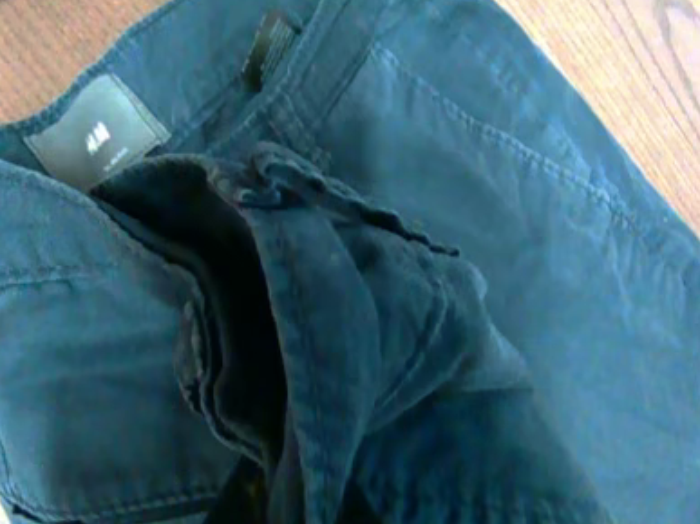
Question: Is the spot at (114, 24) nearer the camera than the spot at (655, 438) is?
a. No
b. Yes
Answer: b. Yes

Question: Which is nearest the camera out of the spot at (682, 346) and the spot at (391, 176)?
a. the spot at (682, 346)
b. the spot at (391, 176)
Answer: b. the spot at (391, 176)

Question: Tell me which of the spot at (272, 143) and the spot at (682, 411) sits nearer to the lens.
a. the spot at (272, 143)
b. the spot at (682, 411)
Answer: a. the spot at (272, 143)

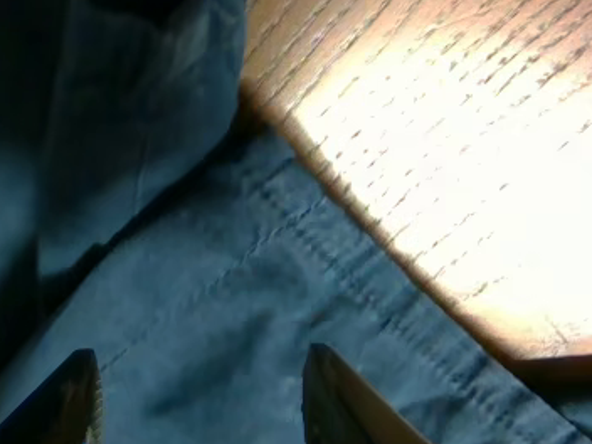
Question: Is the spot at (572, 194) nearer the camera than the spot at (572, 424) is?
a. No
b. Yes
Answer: b. Yes

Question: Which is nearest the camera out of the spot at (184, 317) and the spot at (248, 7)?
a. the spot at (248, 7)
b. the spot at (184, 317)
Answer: a. the spot at (248, 7)

